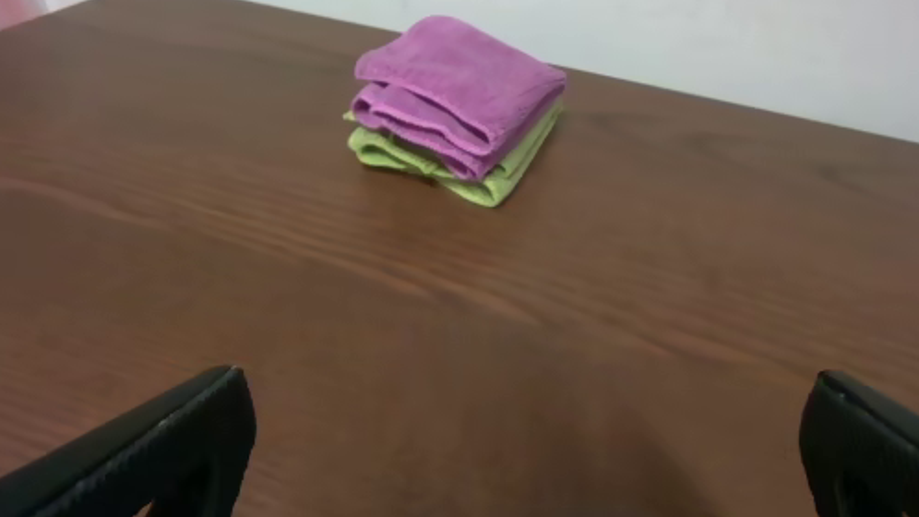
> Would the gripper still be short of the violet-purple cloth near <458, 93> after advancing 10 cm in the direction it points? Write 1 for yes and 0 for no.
1
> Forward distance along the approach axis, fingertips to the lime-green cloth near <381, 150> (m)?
The lime-green cloth near <381, 150> is 0.316 m ahead.
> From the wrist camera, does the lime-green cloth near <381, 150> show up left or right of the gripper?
My answer: left.
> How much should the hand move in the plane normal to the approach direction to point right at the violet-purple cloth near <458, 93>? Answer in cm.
The gripper should go 4.2 cm left and 4.2 cm down.
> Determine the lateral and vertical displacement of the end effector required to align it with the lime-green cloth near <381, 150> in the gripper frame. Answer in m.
The sideways and vertical offset from the gripper's axis to the lime-green cloth near <381, 150> is 0.100 m left and 0.088 m down.
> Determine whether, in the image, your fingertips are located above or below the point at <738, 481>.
In the image, the fingertips are above the point at <738, 481>.
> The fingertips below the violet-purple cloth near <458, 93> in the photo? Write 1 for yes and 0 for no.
1.
